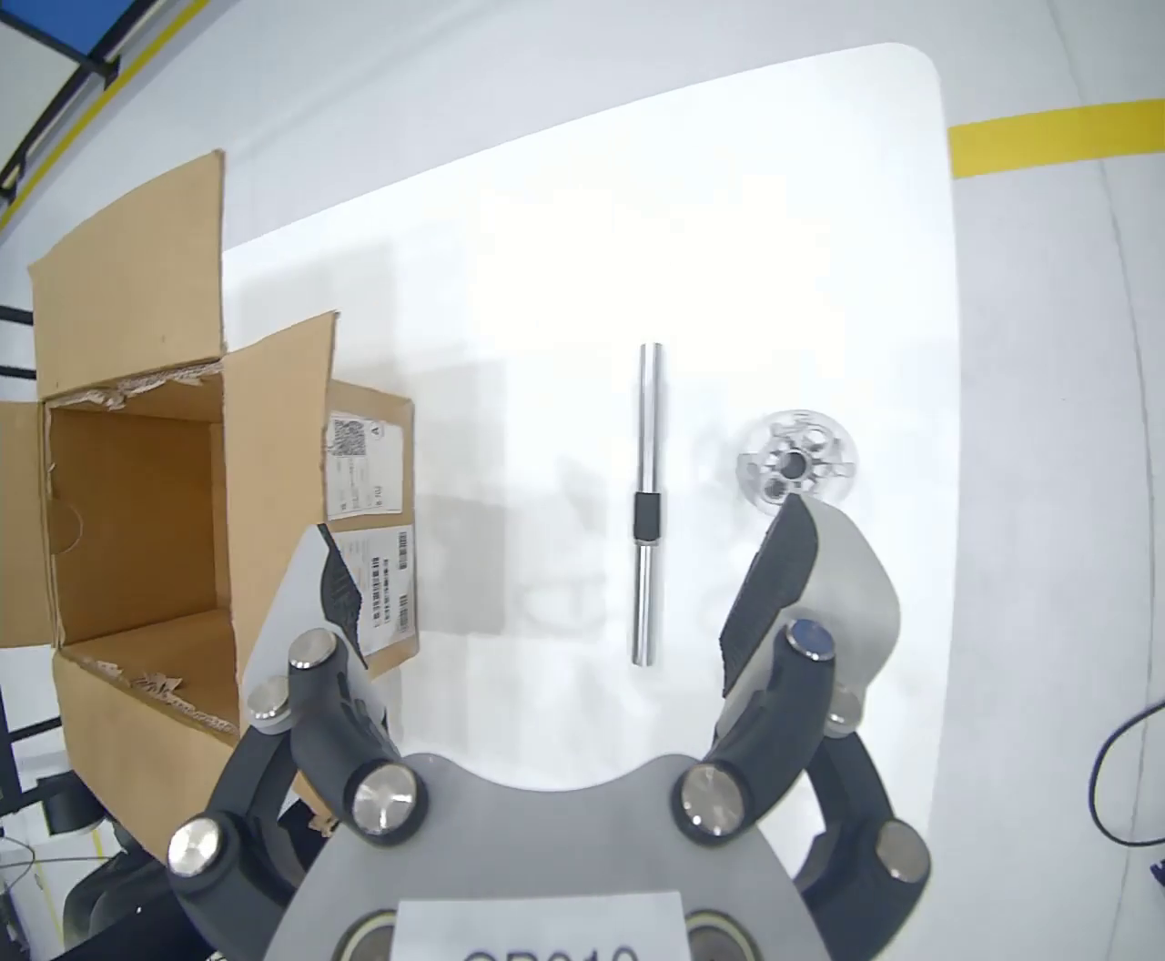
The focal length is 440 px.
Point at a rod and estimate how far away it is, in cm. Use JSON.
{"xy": [649, 500], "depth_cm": 30.6}
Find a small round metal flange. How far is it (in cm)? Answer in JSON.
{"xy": [796, 462], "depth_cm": 23.2}
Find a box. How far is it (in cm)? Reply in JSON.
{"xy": [137, 510], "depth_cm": 43.4}
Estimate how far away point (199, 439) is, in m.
0.487
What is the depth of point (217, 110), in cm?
151.4
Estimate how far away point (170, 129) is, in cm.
164.1
